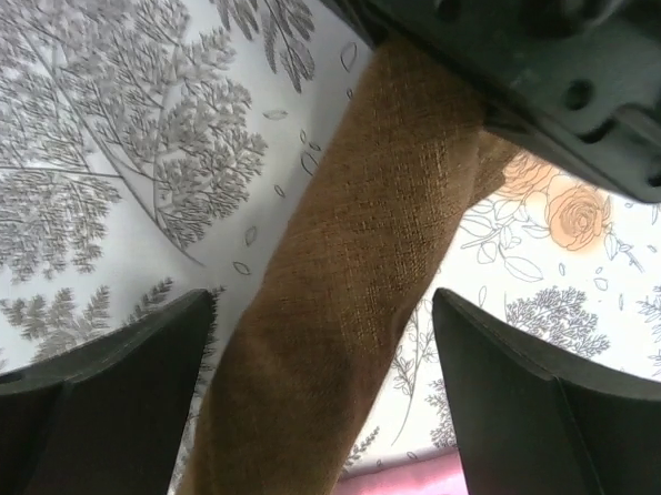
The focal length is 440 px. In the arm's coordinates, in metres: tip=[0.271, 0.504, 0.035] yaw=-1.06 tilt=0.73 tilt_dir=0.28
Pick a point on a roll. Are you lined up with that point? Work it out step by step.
Roll: pixel (357, 261)
Spot straight below the gripper: (319, 299)
Gap right in the picture: about 0.007 m
Gap up in the picture: about 0.018 m
Picture right, in the arm's axes = (cos(yaw), sin(yaw)) = (cos(-1.06), sin(-1.06)) = (0.489, -0.872)
Picture up, in the arm's axes = (-sin(yaw), cos(yaw)) = (0.872, 0.489)
Move = gap right * picture right + gap up * picture up = 0.007 * (0.489, -0.872) + 0.018 * (0.872, 0.489) = (0.019, 0.003) m
New position = tip + move = (0.271, 0.504) + (0.019, 0.003) = (0.290, 0.507) m
Length of the move = sqrt(0.019^2 + 0.003^2) = 0.019 m
Lined up (within 0.02 m)? 0.019 < 0.02, so yes
